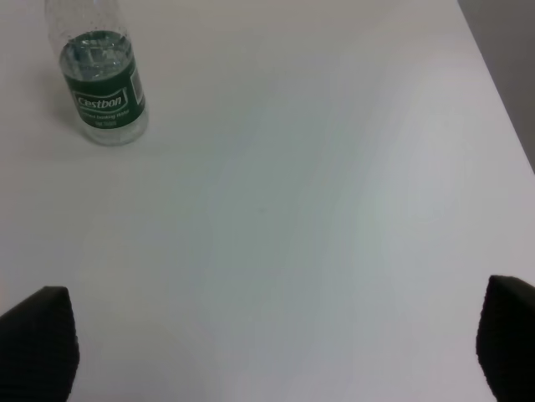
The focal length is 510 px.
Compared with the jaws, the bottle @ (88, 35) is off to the left.
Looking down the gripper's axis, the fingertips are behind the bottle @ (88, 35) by 28.2 cm.
